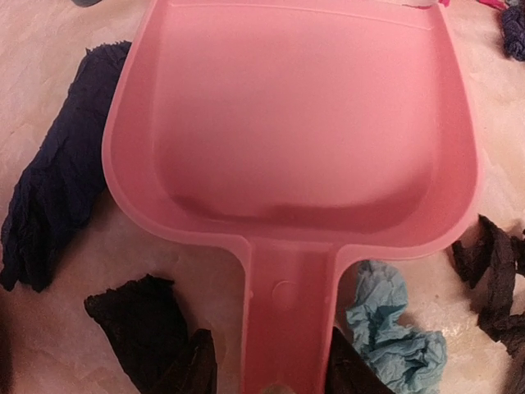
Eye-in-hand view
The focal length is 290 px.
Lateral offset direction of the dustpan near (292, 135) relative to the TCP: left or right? right
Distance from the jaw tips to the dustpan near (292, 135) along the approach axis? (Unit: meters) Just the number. 0.051
